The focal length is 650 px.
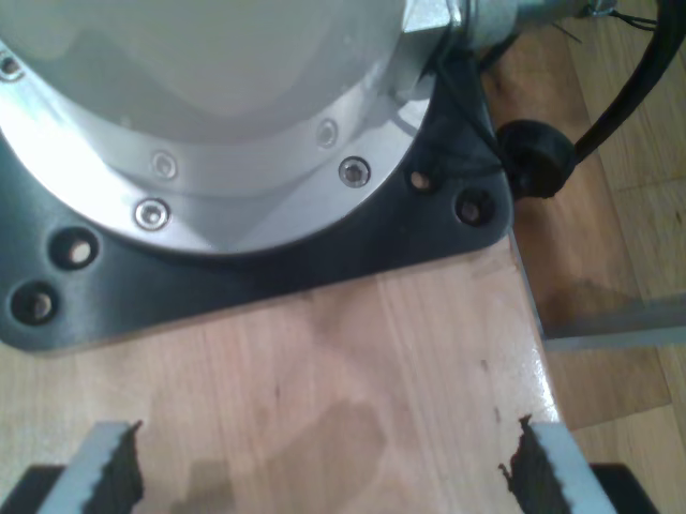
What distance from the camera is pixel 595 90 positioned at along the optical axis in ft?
3.40

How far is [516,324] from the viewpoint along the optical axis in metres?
0.19

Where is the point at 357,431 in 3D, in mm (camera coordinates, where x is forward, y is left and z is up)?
(182, -4, -47)

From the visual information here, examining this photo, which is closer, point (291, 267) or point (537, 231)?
point (291, 267)

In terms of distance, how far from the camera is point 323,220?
175mm

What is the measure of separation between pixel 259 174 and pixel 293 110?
32 millimetres

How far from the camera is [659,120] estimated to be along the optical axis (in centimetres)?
102.8

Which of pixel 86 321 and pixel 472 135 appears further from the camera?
pixel 472 135

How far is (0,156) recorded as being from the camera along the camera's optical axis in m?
0.18

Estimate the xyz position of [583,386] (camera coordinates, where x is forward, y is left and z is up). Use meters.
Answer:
(0.962, -0.350, -0.181)

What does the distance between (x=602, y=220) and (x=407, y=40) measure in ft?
3.05

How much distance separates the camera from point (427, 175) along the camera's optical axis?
0.631 ft

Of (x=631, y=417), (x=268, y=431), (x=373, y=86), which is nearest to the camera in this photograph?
(x=373, y=86)

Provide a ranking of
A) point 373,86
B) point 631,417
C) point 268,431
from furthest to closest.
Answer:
point 631,417 → point 268,431 → point 373,86

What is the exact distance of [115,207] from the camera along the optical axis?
16.8cm

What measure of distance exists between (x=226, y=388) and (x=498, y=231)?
8.9 centimetres

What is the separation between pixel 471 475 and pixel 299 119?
0.363ft

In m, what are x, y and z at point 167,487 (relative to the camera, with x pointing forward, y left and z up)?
(0.174, 0.047, -0.060)

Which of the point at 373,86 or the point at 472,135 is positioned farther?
the point at 472,135

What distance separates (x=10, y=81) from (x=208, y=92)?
0.282 ft

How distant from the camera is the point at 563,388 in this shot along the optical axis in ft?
3.14

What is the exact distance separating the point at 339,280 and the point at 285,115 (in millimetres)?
63

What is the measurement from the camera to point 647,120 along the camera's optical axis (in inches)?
40.37
